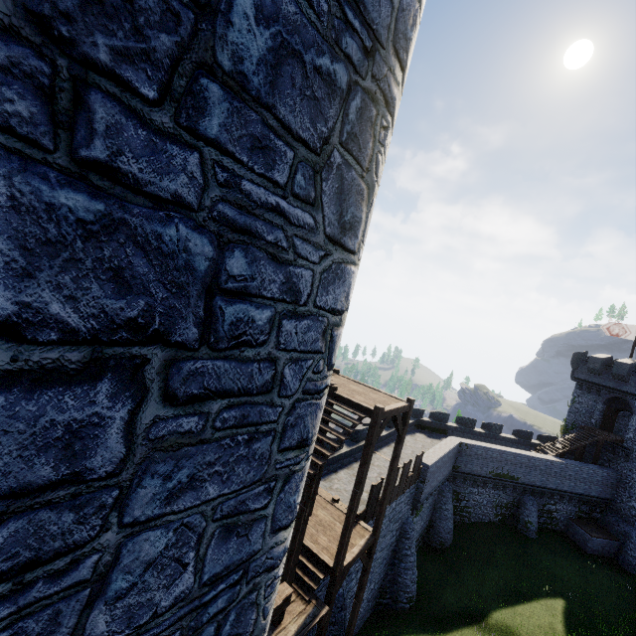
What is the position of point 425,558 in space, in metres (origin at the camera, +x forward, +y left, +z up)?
(24.91, -8.44, -18.87)

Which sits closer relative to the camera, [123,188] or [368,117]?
[123,188]

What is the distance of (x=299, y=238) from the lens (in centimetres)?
263

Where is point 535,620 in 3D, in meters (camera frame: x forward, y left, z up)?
(19.55, -13.35, -18.60)

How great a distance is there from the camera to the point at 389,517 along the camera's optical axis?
1816cm

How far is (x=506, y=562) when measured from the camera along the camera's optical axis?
24.3 metres

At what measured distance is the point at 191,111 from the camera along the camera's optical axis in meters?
1.77

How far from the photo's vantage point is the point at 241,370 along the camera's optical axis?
8.09ft

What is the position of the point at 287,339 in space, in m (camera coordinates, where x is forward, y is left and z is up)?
(2.79, 0.27, -0.19)

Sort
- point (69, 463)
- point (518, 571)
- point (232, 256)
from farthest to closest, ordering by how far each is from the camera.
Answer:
point (518, 571) → point (232, 256) → point (69, 463)

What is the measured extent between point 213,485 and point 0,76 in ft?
8.55

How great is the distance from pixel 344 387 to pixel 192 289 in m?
11.9

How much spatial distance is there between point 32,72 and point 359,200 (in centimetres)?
246

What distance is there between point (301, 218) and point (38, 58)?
167cm

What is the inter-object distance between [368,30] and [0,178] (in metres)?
2.94

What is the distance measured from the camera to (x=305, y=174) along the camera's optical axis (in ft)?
8.30

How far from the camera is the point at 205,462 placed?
2385 millimetres

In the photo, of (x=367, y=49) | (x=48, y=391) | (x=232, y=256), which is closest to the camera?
(x=48, y=391)

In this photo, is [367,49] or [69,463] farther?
[367,49]

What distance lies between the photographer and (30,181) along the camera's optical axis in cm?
133

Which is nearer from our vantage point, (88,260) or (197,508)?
(88,260)

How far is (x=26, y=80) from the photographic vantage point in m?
1.26

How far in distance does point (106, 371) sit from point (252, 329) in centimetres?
100
